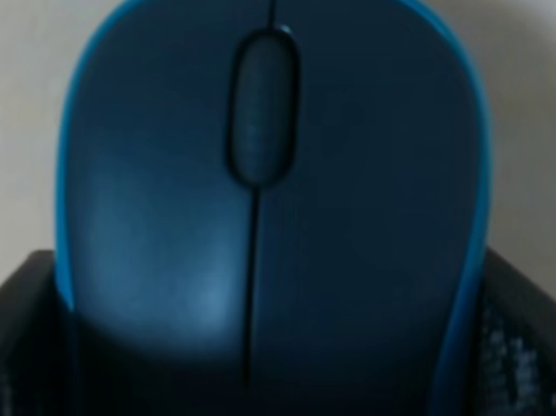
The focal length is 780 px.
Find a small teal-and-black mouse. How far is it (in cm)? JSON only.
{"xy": [271, 183], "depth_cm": 10.1}
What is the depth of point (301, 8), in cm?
10.8
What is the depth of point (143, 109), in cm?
10.5
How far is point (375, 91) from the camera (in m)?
0.104
